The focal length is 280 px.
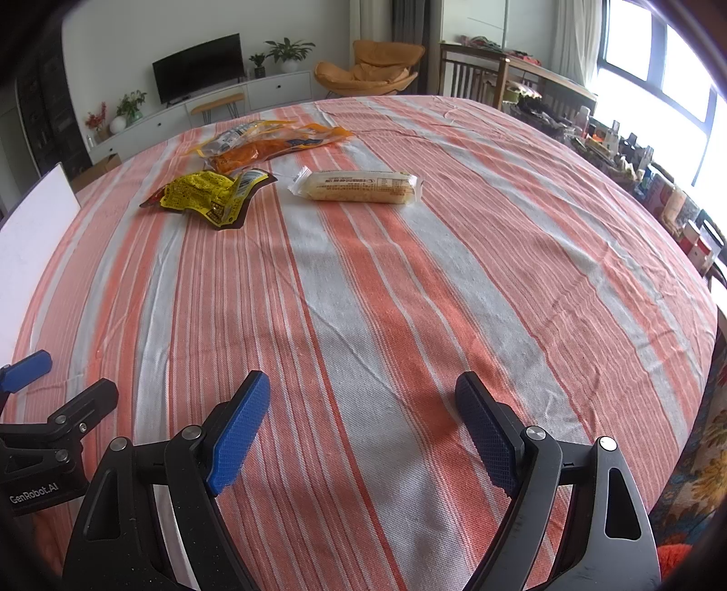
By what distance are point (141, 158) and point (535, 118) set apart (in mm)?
970

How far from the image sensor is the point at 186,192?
0.22 meters

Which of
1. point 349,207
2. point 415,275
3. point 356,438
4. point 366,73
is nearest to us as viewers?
point 356,438

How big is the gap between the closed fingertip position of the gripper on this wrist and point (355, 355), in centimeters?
1.2

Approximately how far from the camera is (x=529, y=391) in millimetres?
114

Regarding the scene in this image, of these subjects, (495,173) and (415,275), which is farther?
(495,173)

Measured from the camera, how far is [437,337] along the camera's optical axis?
0.443 ft

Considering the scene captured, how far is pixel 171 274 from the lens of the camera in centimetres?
16.6

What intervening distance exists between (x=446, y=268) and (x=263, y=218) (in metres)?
0.14

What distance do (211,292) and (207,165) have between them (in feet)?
0.57

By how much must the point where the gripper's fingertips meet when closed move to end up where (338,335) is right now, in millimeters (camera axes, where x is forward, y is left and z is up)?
(8, 12, 20)

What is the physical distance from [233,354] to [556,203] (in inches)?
12.14

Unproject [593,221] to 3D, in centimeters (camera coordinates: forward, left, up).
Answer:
(20.9, -24.3, 8.4)

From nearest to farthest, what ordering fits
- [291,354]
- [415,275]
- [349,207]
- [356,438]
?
[356,438] < [291,354] < [415,275] < [349,207]

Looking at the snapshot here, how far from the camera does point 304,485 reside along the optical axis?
93 mm

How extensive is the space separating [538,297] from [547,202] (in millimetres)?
142

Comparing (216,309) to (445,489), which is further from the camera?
(216,309)

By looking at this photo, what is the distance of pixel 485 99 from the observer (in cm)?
145.9

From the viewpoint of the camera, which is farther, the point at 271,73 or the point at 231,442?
the point at 271,73

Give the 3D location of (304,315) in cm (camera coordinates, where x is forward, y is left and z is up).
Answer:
(14.5, 2.9, -0.7)

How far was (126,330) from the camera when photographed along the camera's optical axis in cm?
13.7

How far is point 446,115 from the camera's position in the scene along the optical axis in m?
0.39

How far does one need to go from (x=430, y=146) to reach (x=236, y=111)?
257.1cm

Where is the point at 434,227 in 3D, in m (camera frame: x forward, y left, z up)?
(0.191, -0.053, 0.053)

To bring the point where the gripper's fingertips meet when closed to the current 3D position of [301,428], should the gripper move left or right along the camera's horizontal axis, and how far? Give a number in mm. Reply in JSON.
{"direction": "left", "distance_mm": 26}

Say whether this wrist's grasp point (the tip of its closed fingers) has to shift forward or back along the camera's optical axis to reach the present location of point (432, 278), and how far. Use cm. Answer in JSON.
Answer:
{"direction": "forward", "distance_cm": 3.0}

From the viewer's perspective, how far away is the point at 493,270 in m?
0.16
